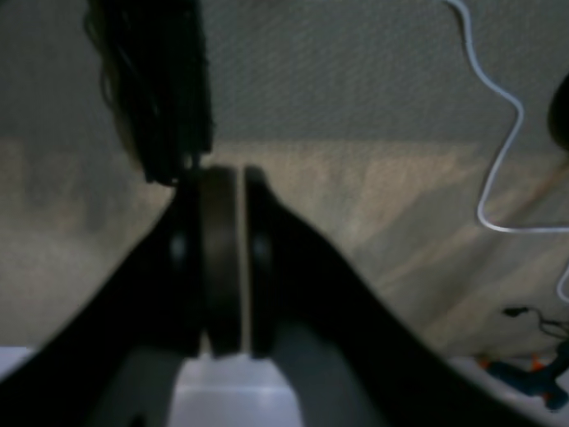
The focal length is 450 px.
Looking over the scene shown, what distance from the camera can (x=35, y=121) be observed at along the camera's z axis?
0.603 m

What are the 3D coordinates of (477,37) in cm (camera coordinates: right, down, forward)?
(22.8, -20.9, 57.4)

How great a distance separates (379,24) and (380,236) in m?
0.360

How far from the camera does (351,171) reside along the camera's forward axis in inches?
27.43

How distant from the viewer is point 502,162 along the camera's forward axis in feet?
2.325

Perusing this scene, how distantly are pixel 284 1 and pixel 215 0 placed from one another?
0.080m

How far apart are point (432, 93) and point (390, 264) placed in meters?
0.335

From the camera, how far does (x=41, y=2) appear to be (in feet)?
1.653

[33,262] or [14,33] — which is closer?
[14,33]

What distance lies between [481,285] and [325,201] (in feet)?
1.281

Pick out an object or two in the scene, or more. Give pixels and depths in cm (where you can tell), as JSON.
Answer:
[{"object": "table", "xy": [413, 256], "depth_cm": 83.4}, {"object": "white cable", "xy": [495, 169]}]

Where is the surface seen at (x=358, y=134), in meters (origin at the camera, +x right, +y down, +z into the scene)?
(0.102, -0.110, 0.653)

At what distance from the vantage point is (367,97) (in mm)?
616

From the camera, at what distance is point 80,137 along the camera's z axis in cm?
62.5

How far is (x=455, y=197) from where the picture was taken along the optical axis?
74.7cm

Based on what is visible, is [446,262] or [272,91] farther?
[446,262]

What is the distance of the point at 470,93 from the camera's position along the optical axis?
0.626 meters
